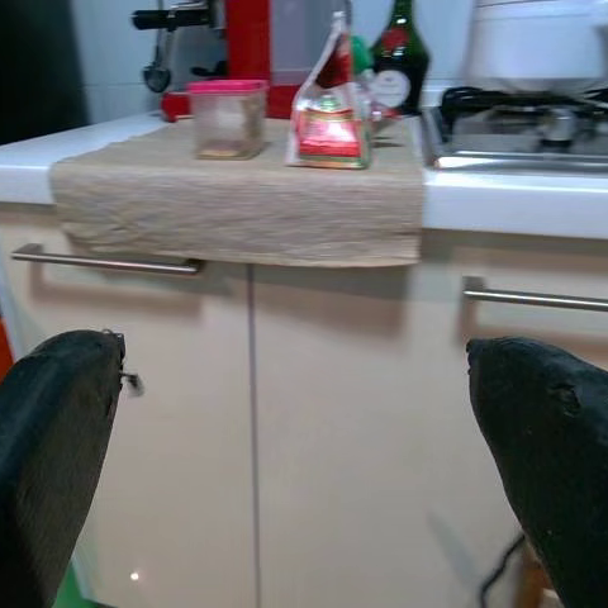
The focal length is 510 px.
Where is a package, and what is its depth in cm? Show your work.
Pixel: (328, 138)
Endpoints: (328, 38), (328, 167)
Size in pixels = 167 − 38 = 129 px
True size ≈ 10.1 cm
Distance from the camera = focal length × true size ÷ size in pixels = 510 × 10.1 ÷ 129 = 39.9 cm
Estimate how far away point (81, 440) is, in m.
0.078
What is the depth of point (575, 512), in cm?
6.9
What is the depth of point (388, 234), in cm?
39.9
